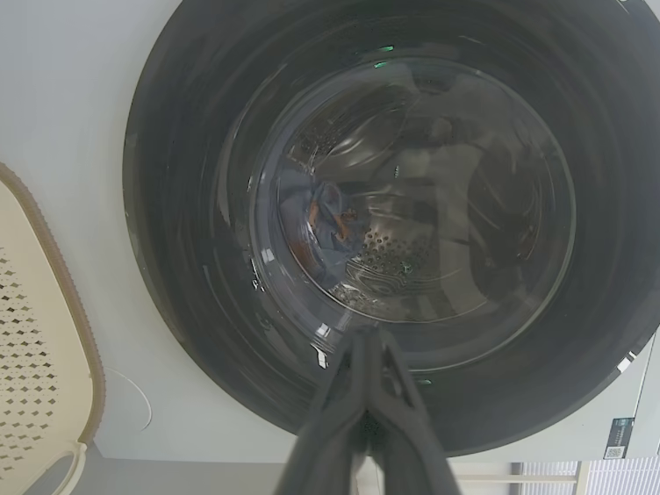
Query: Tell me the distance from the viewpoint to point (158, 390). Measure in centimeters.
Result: 51.1 cm
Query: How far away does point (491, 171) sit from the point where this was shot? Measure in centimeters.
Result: 36.9 cm
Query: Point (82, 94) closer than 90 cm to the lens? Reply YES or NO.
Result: YES
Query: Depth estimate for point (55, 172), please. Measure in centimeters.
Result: 42.1 cm
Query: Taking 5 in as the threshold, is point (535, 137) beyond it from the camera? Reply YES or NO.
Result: YES
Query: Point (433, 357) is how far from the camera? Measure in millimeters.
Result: 423 mm
